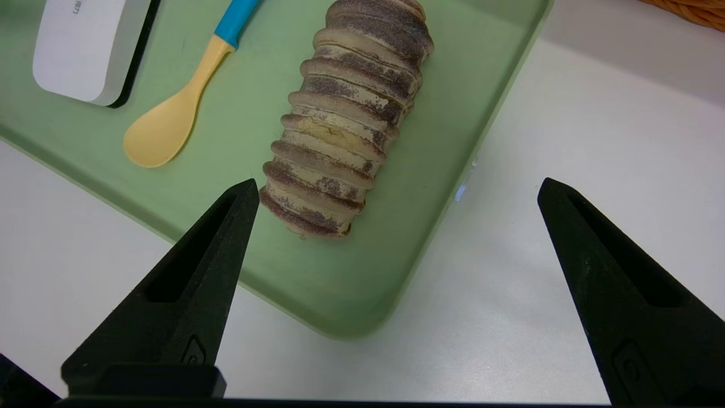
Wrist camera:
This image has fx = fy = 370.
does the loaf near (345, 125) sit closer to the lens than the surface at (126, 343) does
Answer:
No
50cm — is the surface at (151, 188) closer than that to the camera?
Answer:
Yes
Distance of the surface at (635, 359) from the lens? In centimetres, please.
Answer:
7.3cm
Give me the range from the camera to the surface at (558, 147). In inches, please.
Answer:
8.8in
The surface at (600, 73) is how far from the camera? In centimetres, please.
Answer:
22.3cm
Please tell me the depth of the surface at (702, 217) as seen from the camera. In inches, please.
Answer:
8.2in
